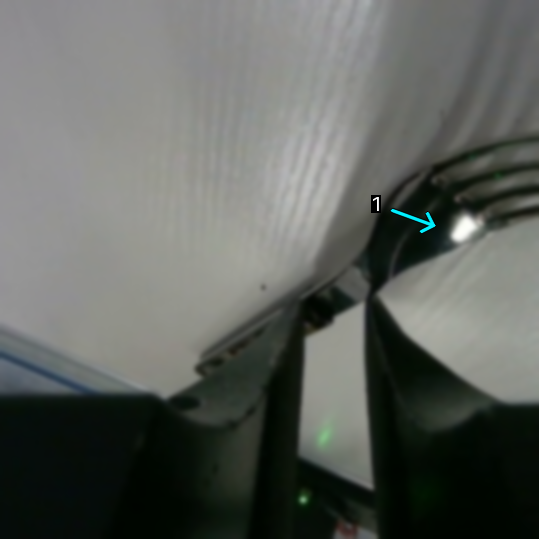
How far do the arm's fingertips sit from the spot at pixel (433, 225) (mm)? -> 44
